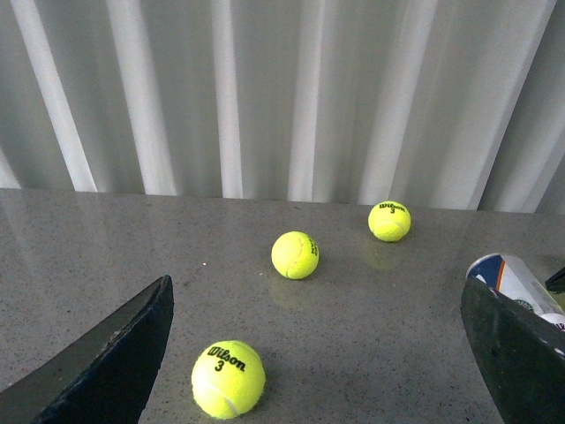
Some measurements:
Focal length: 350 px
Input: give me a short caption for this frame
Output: Tennis balls on a dark tabletop
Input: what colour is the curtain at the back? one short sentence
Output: The curtain is light grey.
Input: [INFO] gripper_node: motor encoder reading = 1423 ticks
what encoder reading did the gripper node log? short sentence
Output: The gripper node logged 1423 ticks.
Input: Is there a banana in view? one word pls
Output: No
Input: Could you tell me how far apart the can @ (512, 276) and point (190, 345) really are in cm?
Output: 36.1
